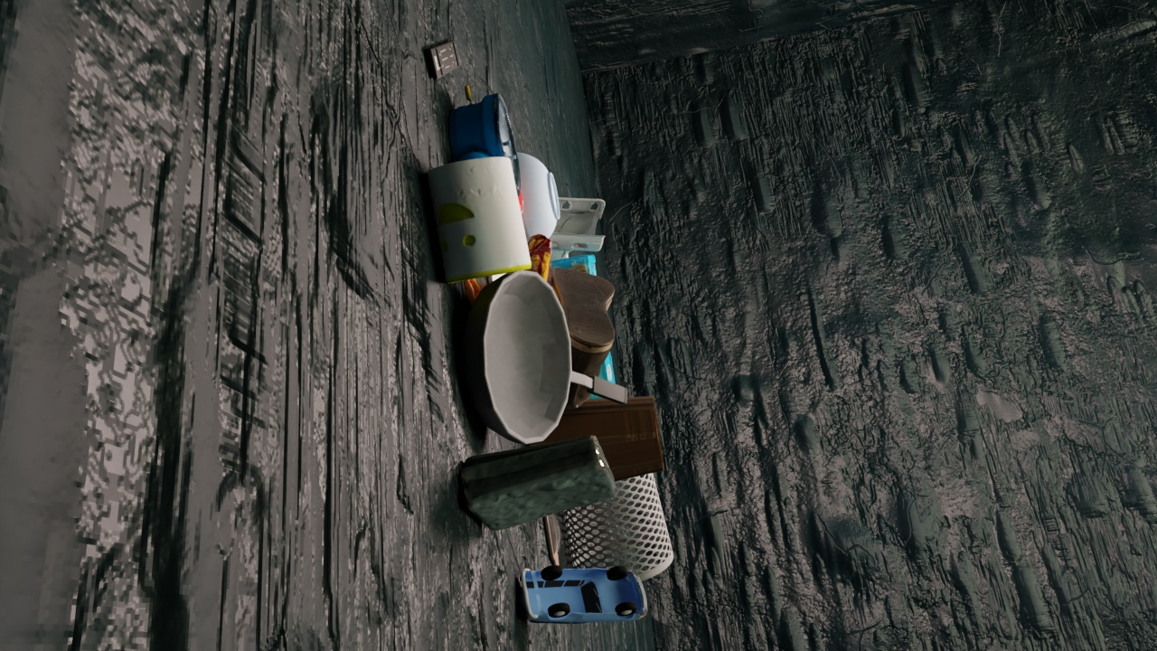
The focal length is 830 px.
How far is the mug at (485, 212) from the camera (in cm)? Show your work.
Edge pixels: (468, 159), (488, 276)
Physical span across the view ≈ 11.2 cm
Apparent span = sqrt((488 - 468)^2 + (276 - 159)^2) = 119 px
Depth = focal length * physical span / apparent span = 830 * 11.2 / 119 = 78.1 cm
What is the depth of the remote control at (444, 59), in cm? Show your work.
Edge pixels: (439, 43), (447, 74)
Physical span across the view ≈ 3.5 cm
Apparent span = sqrt((447 - 439)^2 + (74 - 43)^2) = 32 px
Depth = focal length * physical span / apparent span = 830 * 3.5 / 32 = 90.8 cm
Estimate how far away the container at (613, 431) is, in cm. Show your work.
Edge pixels: (543, 441), (662, 441)
Physical span across the view ≈ 15.9 cm
Apparent span = 662 - 543 = 119 px
Depth = focal length * physical span / apparent span = 830 * 15.9 / 119 = 110.9 cm
